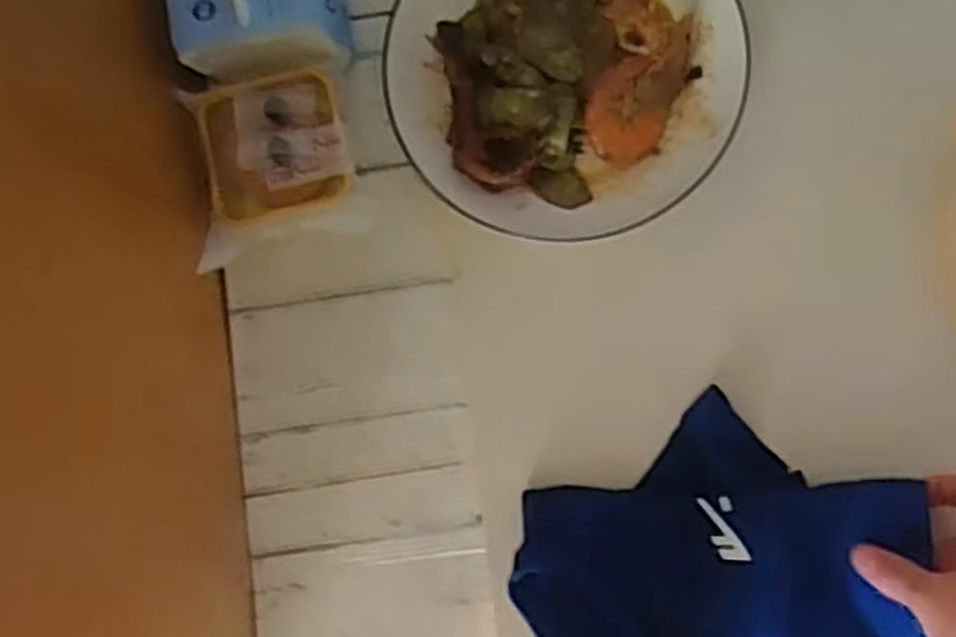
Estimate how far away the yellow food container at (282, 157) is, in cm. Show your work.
Endpoints: (205, 163), (345, 134)
Real size ≈ 8.5 cm
Apparent size = √((345 - 205)² + (163 - 134)²) = 143 px
Focal length ≈ 930 px
Depth = focal length · real size / apparent size = 930 · 8.5 / 143 = 55.3 cm
